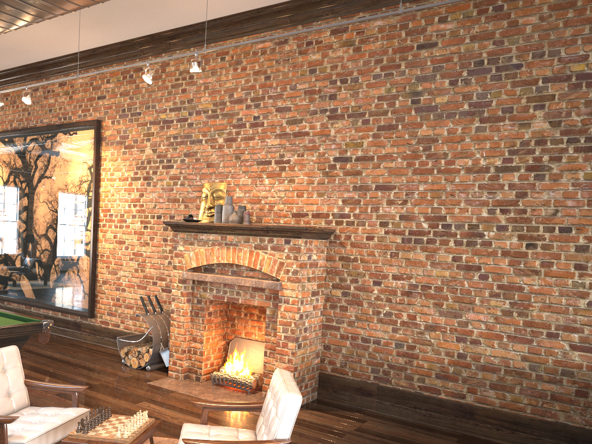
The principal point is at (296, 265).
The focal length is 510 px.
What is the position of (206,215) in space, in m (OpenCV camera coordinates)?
(-1.15, -0.64, 6.53)

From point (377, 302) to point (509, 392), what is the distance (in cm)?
151

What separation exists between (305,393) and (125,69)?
5290 millimetres

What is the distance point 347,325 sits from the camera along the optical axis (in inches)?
219

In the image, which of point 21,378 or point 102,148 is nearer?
point 21,378

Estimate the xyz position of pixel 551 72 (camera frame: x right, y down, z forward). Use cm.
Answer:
(222, -168, 447)

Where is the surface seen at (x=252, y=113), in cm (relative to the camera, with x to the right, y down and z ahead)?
(-52, -184, 620)

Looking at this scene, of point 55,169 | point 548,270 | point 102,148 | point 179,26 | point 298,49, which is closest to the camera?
point 548,270

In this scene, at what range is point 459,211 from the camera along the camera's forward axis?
4.90 m

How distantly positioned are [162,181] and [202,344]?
2405 millimetres

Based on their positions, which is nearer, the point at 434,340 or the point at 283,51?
the point at 434,340

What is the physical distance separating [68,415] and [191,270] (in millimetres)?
2748

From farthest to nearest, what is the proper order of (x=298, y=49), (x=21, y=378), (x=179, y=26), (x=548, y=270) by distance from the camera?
(x=179, y=26), (x=298, y=49), (x=548, y=270), (x=21, y=378)

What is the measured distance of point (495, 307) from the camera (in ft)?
15.5

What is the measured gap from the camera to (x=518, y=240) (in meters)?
4.63

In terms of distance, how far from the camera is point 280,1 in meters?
5.70

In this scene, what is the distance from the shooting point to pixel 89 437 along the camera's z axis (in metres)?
3.09

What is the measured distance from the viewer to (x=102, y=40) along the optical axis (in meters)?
7.18

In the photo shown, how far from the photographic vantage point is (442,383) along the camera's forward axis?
5011 mm

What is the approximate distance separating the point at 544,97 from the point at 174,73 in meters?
4.64

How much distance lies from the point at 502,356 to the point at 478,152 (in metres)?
1.91

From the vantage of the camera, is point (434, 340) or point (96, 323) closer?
point (434, 340)

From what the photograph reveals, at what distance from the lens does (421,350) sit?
512 centimetres
